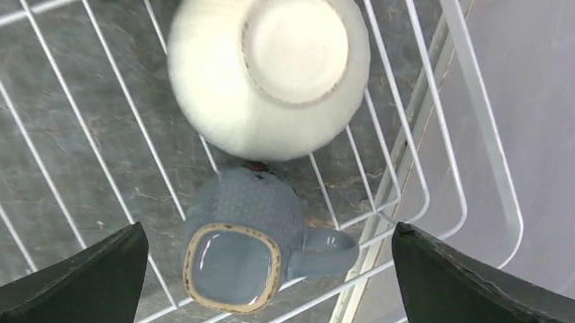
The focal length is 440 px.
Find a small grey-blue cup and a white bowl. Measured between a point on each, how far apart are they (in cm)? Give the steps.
Small grey-blue cup: at (256, 249), depth ≈ 19.7 cm
White bowl: at (268, 34), depth ≈ 19.9 cm
Difference across the image ≈ 9.8 cm
Depth difference = 19.9 − 19.7 = 0.2 cm
Distance = √(difference across the image² + depth difference²) = √(9.8² + 0.2²) = 9.8 cm
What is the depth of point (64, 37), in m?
0.262
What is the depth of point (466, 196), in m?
0.304
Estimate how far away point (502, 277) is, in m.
0.096
